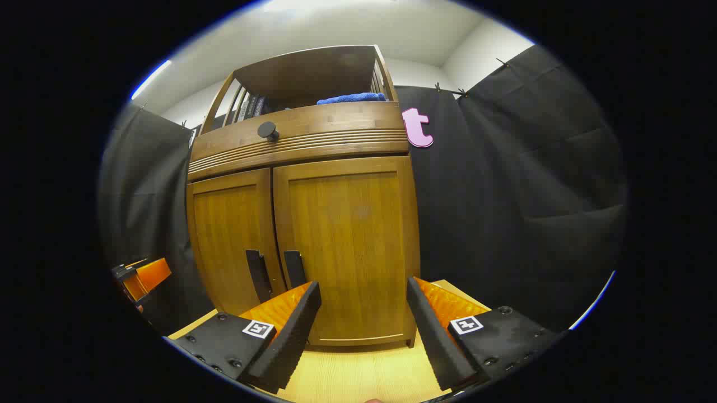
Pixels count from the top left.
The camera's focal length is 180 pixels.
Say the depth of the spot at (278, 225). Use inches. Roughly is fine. Roughly 13 inches from the viewpoint.
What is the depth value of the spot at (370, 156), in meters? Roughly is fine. 0.34 meters from the camera.
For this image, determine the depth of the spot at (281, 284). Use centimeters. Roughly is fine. 33 centimeters, roughly.
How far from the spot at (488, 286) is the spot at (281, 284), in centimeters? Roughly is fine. Around 112 centimeters, point to point.
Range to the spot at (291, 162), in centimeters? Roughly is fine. That's 34 centimeters.
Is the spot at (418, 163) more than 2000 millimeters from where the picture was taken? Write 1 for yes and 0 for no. 0
